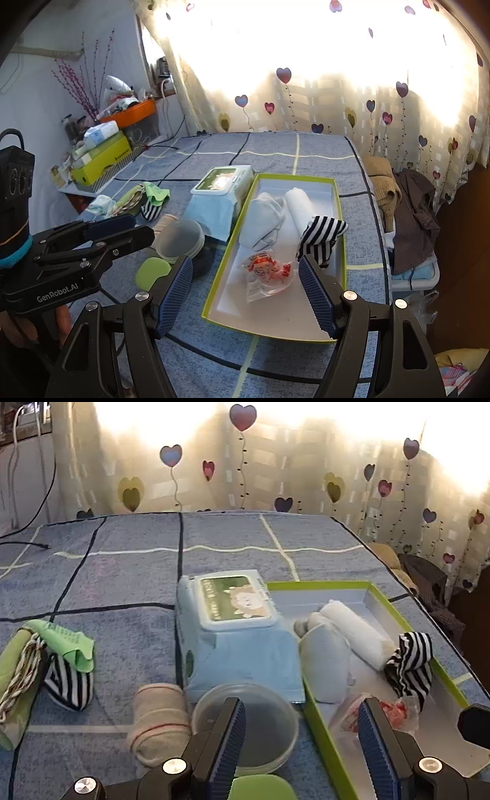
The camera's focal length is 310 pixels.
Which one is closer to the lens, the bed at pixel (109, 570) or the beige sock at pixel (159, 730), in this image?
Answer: The beige sock.
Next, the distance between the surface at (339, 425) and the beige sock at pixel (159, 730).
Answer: 715 millimetres.
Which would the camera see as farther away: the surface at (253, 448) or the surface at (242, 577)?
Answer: The surface at (253, 448).
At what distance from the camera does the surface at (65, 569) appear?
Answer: 423 millimetres.
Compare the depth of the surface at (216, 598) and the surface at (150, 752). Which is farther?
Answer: The surface at (216, 598).
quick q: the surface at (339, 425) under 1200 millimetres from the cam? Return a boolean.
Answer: True
